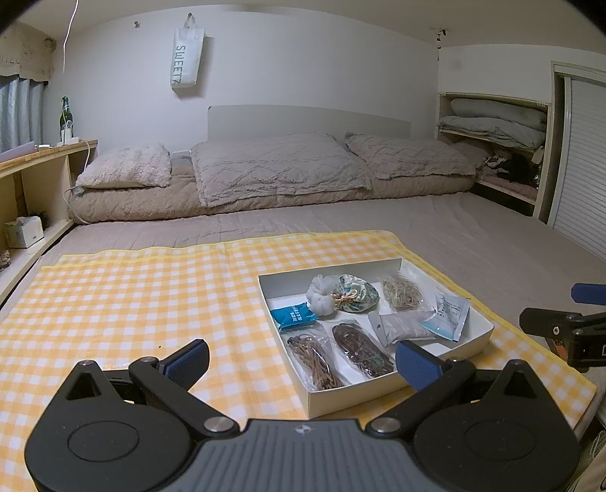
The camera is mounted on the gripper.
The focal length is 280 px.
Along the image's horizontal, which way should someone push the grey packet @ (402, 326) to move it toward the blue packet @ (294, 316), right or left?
left
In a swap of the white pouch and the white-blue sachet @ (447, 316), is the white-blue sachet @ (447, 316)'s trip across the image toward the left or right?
left
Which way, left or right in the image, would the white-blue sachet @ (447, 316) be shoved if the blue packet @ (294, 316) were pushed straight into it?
right
